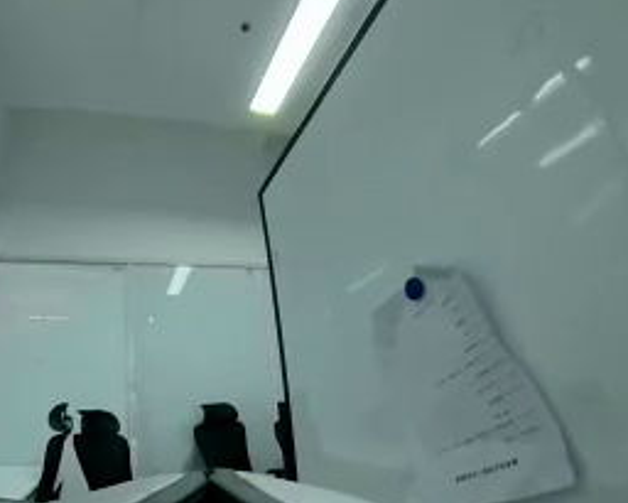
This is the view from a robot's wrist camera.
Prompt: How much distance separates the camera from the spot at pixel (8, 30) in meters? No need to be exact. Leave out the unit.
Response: 1.8

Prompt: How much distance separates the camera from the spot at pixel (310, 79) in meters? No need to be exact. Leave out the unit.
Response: 3.1

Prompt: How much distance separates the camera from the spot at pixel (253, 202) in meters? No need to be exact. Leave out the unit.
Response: 3.4

